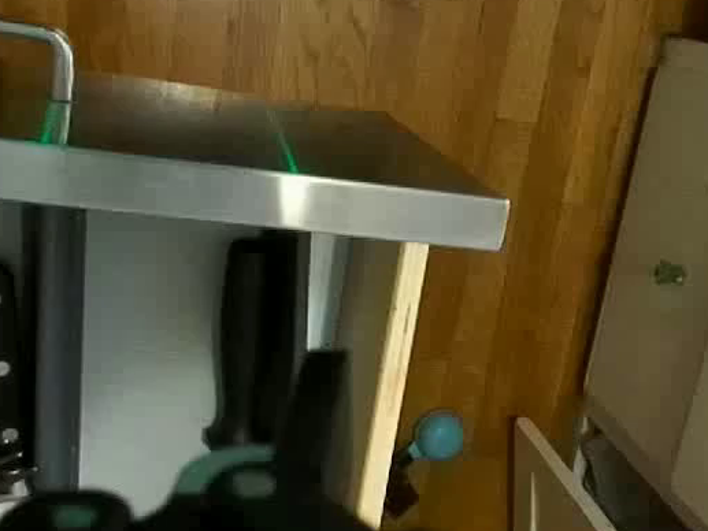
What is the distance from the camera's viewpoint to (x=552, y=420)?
1451mm

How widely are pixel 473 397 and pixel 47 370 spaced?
1007 mm

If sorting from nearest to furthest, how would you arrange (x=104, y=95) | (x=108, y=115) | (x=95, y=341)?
(x=108, y=115)
(x=104, y=95)
(x=95, y=341)

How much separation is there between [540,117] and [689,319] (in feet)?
1.09

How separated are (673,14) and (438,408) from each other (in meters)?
0.62

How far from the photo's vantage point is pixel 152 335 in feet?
1.64

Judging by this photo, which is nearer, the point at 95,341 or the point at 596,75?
the point at 95,341

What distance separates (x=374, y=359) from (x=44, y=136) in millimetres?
178

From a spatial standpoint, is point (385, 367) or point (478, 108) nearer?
point (385, 367)

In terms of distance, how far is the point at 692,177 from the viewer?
118.4 cm

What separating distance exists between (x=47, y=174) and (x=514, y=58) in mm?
1030

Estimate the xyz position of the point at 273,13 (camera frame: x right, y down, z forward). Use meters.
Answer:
(-0.094, -0.299, 1.202)

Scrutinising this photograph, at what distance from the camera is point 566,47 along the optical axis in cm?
128.1

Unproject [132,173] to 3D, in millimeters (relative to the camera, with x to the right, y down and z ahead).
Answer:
(-69, -29, 322)

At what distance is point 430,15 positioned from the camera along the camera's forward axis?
4.058ft

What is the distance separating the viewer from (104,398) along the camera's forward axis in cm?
50.6

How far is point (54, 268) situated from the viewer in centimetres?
46.2

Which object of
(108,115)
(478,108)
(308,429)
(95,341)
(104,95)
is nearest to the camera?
(308,429)

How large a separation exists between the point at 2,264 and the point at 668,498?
35.95 inches

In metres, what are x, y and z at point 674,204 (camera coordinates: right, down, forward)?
(0.395, -0.075, 1.214)

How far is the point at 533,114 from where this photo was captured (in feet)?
4.27

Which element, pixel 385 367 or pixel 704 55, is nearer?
pixel 385 367

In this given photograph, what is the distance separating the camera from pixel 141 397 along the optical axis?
509mm
